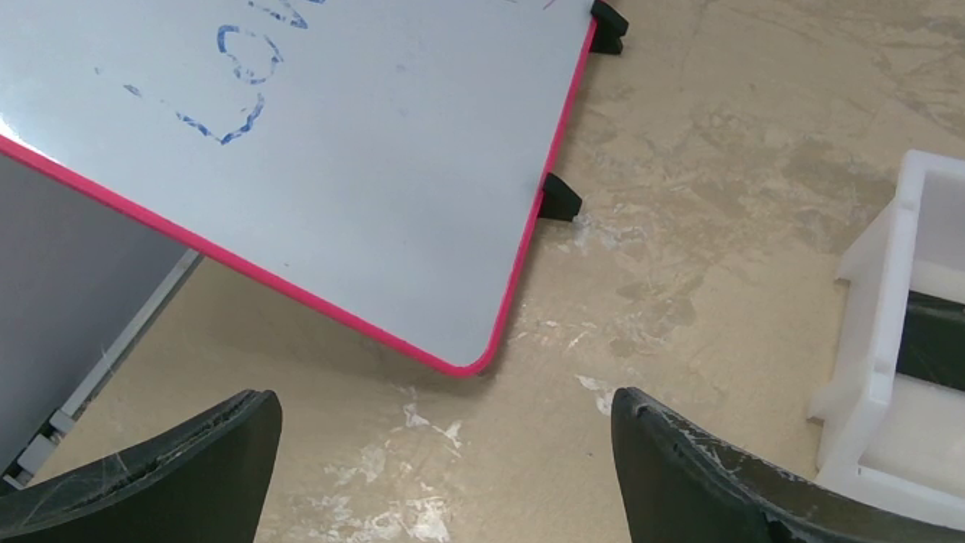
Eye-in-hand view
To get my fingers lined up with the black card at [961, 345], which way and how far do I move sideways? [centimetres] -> For the black card at [961, 345]: 27.9 centimetres to the right.
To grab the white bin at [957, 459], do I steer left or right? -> Right.
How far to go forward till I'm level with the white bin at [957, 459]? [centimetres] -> Approx. 7.3 centimetres.
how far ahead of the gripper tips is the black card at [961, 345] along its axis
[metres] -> 0.130 metres.
